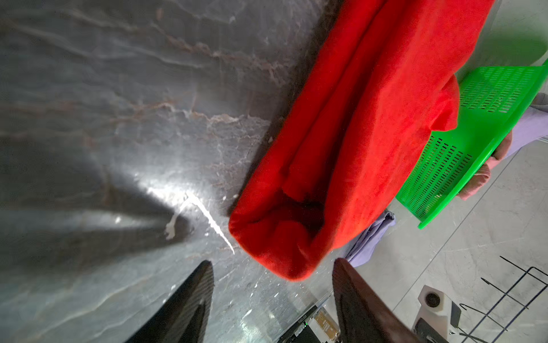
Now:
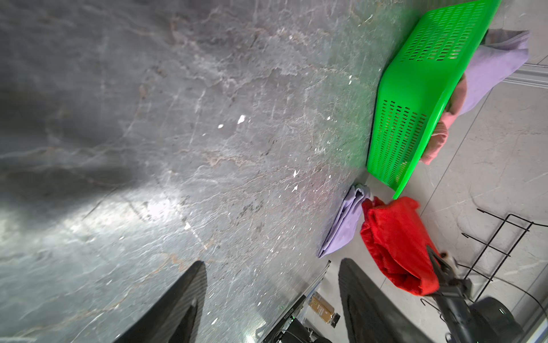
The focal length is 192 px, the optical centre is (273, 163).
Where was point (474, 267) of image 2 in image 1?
[489, 313]
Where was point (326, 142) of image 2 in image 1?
hidden
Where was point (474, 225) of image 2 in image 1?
[493, 270]
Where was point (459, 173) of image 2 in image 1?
[483, 217]
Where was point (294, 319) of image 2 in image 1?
[306, 325]
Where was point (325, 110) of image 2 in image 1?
hidden
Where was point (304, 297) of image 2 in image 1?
[315, 307]
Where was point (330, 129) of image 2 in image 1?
hidden
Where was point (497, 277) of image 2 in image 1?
[512, 327]
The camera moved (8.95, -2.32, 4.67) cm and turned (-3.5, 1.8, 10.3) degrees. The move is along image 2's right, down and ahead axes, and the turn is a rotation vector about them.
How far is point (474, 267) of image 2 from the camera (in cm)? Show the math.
Same point in image 1: (489, 313)
Lens distortion: small, but non-square pixels can throw off triangulation
Depth by eye ≈ 53.6 cm
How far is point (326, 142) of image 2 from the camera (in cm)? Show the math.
Same point in image 1: hidden, so can't triangulate
Depth by eye ≈ 25.8 cm
